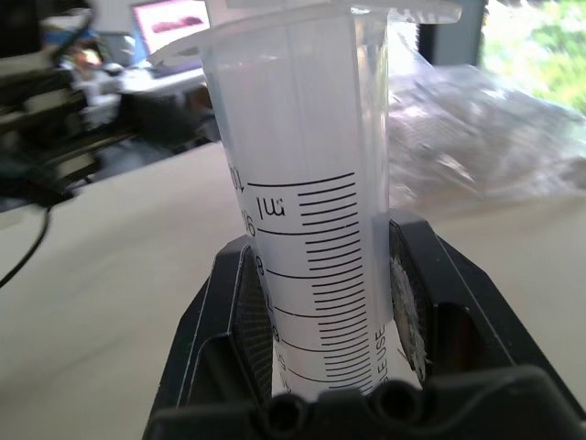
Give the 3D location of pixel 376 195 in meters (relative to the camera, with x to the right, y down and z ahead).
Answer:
(0.019, -0.005, 0.077)

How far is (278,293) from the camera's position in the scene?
84mm

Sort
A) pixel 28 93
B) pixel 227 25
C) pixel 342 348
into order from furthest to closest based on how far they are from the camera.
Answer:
1. pixel 28 93
2. pixel 342 348
3. pixel 227 25

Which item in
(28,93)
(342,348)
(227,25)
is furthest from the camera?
(28,93)

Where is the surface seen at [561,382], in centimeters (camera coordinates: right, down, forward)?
(4.6, 2.7, 6.0)

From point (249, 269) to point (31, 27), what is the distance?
18.0 centimetres

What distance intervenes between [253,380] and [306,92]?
0.054 metres

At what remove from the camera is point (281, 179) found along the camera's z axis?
0.071 meters

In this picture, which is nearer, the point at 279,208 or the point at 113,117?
the point at 279,208

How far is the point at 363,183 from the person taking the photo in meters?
0.074

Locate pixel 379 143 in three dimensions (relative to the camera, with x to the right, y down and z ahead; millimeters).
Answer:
(19, -16, 75)

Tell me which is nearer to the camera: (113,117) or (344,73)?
(344,73)

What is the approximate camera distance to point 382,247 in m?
0.082

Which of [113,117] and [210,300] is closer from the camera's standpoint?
[210,300]

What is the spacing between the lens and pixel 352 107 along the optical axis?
6.9cm

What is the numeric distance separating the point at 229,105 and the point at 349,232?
0.035 metres

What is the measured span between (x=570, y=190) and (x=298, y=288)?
42.9cm

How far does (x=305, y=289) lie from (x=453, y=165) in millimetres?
357

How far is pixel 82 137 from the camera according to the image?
0.639 ft

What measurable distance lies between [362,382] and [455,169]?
1.124 ft

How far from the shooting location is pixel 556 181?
0.384 metres

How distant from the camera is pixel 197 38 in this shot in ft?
0.226

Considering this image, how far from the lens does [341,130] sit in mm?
69
